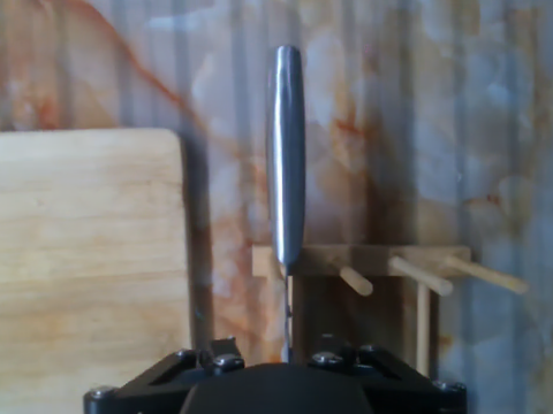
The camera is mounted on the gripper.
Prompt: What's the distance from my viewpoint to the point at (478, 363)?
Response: 39.3 cm

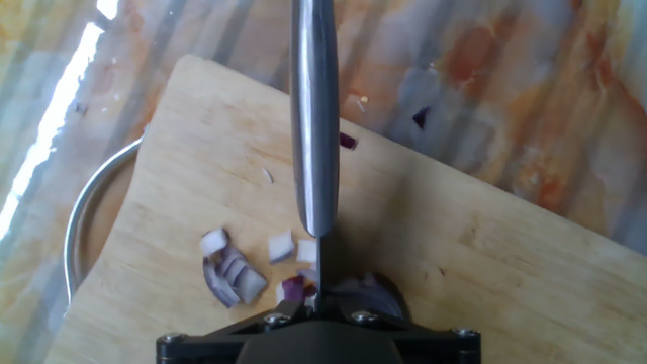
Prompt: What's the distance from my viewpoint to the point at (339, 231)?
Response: 27.6 cm

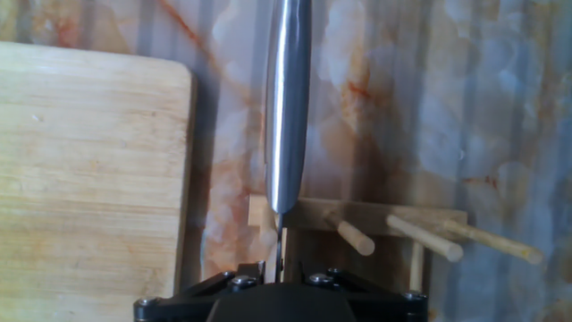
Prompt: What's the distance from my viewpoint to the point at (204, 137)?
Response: 28.7 cm

